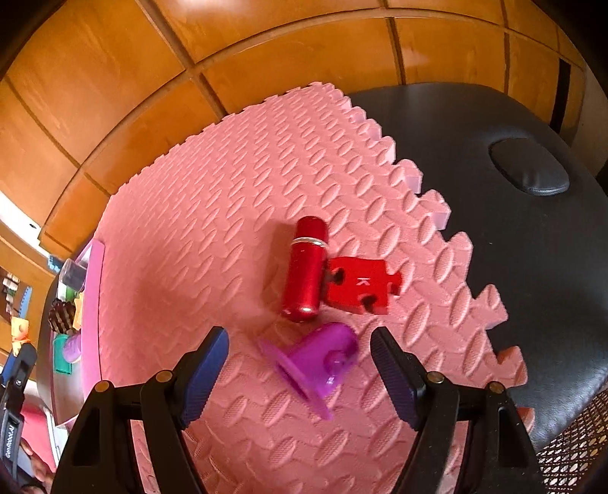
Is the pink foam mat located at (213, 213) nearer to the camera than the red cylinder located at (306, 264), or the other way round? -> red cylinder
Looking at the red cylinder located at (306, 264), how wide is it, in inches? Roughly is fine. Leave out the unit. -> 1
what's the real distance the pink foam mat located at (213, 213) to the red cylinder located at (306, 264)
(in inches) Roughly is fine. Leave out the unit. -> 6
